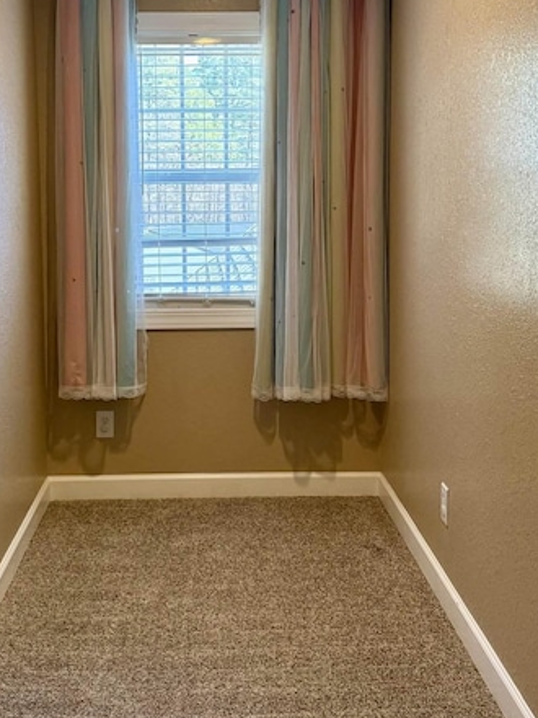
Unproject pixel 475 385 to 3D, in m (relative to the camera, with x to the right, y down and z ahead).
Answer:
(0.59, 0.07, 2.49)

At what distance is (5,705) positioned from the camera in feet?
7.59

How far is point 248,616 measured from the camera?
2.80 metres

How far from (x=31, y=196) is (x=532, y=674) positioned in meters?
2.45

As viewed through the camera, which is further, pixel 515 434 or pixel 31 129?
pixel 31 129

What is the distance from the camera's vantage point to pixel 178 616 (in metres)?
2.80

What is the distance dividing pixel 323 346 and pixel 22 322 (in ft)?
4.14

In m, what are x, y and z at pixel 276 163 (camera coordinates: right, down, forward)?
(0.03, -0.82, 3.50)

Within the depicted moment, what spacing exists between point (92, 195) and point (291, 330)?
1.02 m

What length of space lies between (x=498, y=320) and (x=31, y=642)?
5.52ft

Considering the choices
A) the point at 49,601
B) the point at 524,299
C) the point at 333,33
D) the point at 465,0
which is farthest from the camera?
the point at 333,33

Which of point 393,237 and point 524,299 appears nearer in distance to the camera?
point 524,299

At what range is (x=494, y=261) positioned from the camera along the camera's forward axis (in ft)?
7.46

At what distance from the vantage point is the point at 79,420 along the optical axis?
12.3ft

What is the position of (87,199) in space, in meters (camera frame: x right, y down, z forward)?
(-0.77, -0.67, 3.49)

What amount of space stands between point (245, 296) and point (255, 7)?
1252mm

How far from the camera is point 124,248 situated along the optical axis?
140 inches

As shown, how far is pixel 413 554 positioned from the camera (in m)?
3.25

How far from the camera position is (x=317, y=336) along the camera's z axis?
3614 millimetres

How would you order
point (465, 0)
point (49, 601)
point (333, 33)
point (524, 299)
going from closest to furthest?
point (524, 299), point (465, 0), point (49, 601), point (333, 33)

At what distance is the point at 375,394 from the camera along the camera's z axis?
365cm

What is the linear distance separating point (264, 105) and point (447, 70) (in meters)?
0.99
